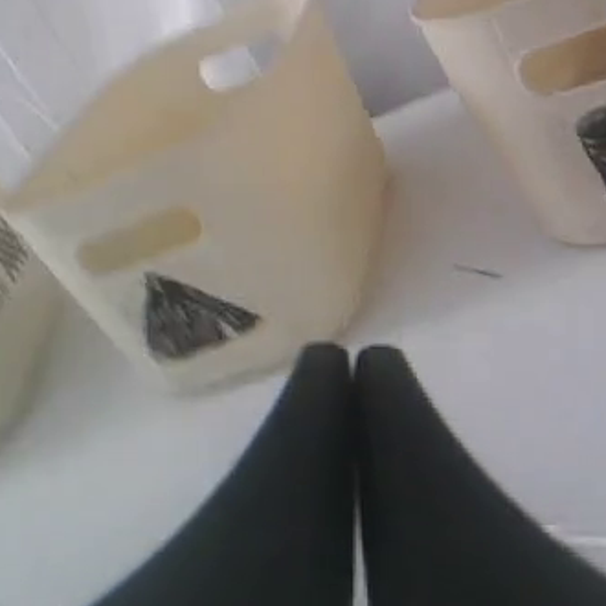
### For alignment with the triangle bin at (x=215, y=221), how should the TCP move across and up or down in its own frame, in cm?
6.7 centimeters left and 13.2 centimeters down

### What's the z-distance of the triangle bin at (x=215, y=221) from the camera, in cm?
51.3 centimeters

